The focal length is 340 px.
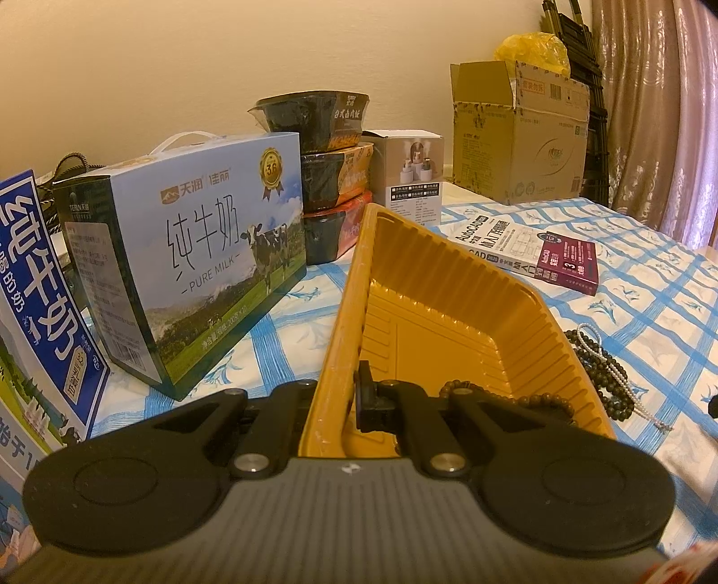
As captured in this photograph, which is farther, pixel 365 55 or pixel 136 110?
pixel 365 55

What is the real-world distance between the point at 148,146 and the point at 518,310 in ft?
3.633

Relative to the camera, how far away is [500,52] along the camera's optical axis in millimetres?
1063

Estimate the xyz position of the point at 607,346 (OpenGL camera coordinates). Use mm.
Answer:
(309, -74, -307)

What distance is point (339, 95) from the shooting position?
0.421 meters

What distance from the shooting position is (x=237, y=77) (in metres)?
0.895

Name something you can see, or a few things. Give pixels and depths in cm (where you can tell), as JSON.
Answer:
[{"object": "small white product box", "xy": [413, 175], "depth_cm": 58.9}, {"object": "large cardboard box", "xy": [516, 144], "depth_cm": 76.0}, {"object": "curtain", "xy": [651, 103]}, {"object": "milk carton", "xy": [189, 252], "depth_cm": 26.3}]

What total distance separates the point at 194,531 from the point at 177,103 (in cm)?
115.4

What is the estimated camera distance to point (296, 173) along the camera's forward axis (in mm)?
417

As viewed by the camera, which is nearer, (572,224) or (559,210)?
(572,224)

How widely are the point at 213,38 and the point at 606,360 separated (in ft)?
4.090

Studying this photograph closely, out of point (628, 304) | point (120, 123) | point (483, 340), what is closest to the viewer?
point (483, 340)

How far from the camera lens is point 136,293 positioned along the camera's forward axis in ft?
0.706

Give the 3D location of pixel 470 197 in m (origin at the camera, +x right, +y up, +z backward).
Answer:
(0.352, 0.251, -0.902)

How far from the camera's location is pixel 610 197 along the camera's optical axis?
4.945ft

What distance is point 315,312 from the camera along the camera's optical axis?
0.401 metres

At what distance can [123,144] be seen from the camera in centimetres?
83.7

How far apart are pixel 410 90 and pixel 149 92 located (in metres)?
0.938
